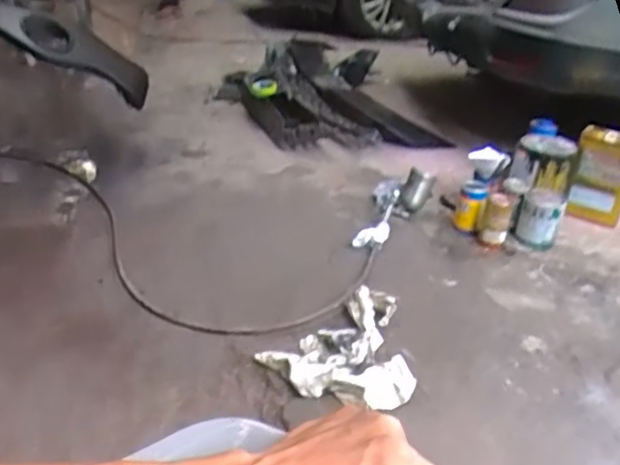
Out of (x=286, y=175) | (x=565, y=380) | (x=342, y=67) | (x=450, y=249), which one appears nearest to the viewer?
(x=565, y=380)

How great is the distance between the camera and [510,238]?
1.62 meters

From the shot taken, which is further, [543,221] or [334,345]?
[543,221]

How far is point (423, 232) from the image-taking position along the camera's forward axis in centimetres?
165.3

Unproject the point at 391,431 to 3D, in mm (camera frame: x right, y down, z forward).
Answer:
(48, 119, 372)

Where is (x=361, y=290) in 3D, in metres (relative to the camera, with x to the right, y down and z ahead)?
(0.111, 0.128, 1.363)

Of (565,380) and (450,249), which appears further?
(450,249)

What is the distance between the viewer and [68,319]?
130.0cm

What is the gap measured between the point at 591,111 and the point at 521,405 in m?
1.18

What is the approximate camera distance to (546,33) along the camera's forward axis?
189.3 centimetres

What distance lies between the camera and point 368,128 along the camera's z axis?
2238 millimetres

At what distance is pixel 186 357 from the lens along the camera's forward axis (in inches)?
49.98

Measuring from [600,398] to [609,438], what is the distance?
0.09 m

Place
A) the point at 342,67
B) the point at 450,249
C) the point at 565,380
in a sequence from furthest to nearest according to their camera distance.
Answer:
the point at 342,67 → the point at 450,249 → the point at 565,380

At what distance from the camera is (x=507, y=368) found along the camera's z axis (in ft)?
3.96

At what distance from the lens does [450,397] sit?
3.672 ft

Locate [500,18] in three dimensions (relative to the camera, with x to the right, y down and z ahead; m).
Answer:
(0.573, -0.643, 1.900)

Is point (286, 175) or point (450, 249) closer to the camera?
point (450, 249)

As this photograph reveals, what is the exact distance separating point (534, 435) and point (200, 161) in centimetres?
132.7

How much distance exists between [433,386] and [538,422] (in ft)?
0.61

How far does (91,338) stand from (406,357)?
656 mm

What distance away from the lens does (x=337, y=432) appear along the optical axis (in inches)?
15.07

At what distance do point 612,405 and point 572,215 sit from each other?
83.0cm
